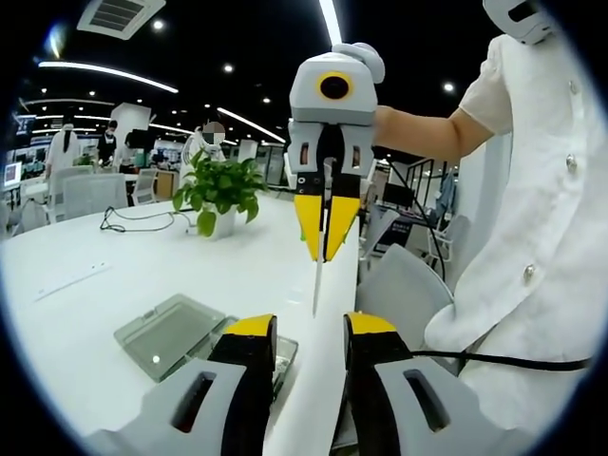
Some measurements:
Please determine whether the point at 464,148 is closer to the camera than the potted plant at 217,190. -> Yes.
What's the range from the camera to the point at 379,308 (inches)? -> 13.8 in.
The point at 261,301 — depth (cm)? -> 38.8 cm.
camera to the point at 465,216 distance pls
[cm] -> 187.4 cm.
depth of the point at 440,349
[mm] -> 124 mm.
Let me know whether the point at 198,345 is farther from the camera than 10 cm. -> Yes.
